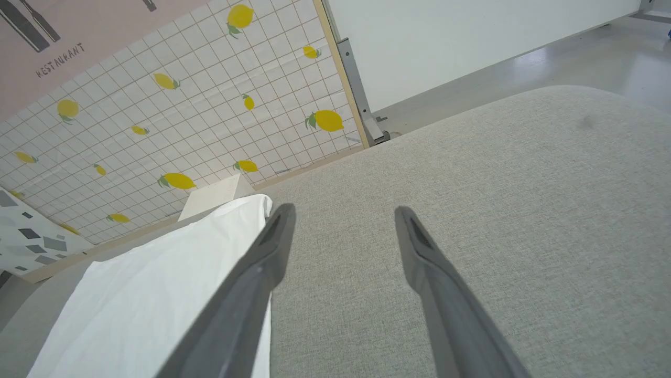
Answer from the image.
Question: So is pixel (417,119) further from the camera than 220 cm, would you say?
Answer: nope

Question: Pixel (136,344) — depth? (in cm)
Answer: 26.8 cm

Question: Who is nearer to the camera, pixel (168,105) or pixel (78,270)?
Answer: pixel (78,270)

Question: How do pixel (339,108) and pixel (212,260) compare, which is closer to the camera?
Answer: pixel (212,260)

Question: Estimate depth: pixel (521,61). (in cm)
Answer: 99.8 cm

Question: What's the 3D distance pixel (136,344) to pixel (168,105)? (in cm)
Answer: 72.3 cm

